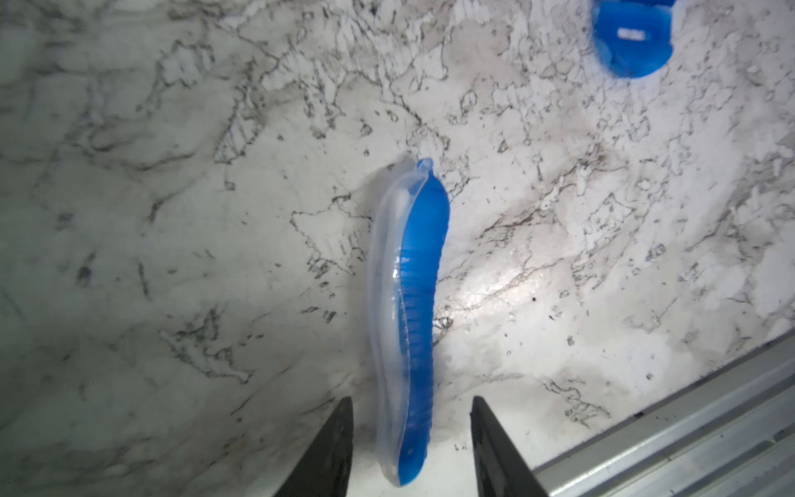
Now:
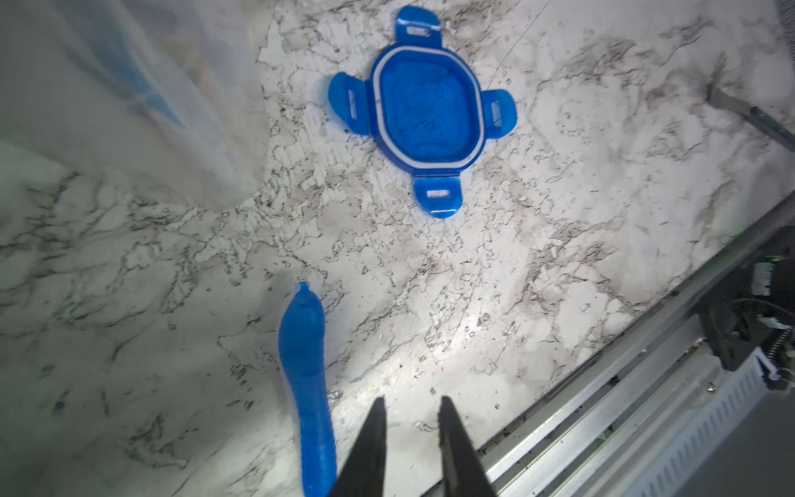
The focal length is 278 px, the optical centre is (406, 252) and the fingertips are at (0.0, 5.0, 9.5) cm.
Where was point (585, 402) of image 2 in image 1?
[764, 392]
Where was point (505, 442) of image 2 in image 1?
[641, 426]
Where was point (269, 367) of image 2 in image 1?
[359, 268]
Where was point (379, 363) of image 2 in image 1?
[505, 290]
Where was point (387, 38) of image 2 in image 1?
out of view
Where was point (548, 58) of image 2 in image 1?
out of view
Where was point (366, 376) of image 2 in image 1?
[486, 304]
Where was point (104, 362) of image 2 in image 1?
[140, 221]
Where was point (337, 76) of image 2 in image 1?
out of view
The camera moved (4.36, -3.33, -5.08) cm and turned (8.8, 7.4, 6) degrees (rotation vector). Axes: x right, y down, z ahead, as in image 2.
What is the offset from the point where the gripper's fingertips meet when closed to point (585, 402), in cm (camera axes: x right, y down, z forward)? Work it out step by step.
In image 1: (764, 392)
Lens distortion: small
With the camera's turn undone = (764, 392) rotated by (-8.8, -7.4, -6) degrees = (716, 389)
Shift in x = 716 - 585 = 131 px
Pixels from centre = 716 - 406 = 310 px
Depth = (focal length * move right - pixels from centre * move ahead) / shift = (278 * 4.36 - 310 * (-5.08)) / 131 = (1212.08 - (-1574.8)) / 131 = 2786.88 / 131 = 21.3 cm
Right of the camera ≈ 13.8 cm
Down from the camera ≈ 10.8 cm
Offset = (right, down, depth) - fingertips = (13.8, 10.8, 21.3) - (0.0, 5.0, 9.5) = (13.8, 5.8, 11.8) cm
Between the fingers? no
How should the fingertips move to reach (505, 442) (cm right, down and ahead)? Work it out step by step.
In image 1: (641, 426)
Lens distortion: small
With the camera's turn undone = (641, 426) rotated by (-8.8, -7.4, -6) degrees = (623, 444)
Shift in x = 623 - 505 = 118 px
Pixels from centre = 623 - 406 = 217 px
Depth = (focal length * move right - pixels from centre * move ahead) / shift = (278 * 4.36 - 217 * (-5.08)) / 118 = (1212.08 - (-1102.36)) / 118 = 2314.44 / 118 = 19.6 cm
Right of the camera ≈ 7.0 cm
Down from the camera ≈ 12.5 cm
Offset = (right, down, depth) - fingertips = (7.0, 12.5, 19.6) - (0.0, 5.0, 9.5) = (7.0, 7.5, 10.1) cm
Between the fingers? no
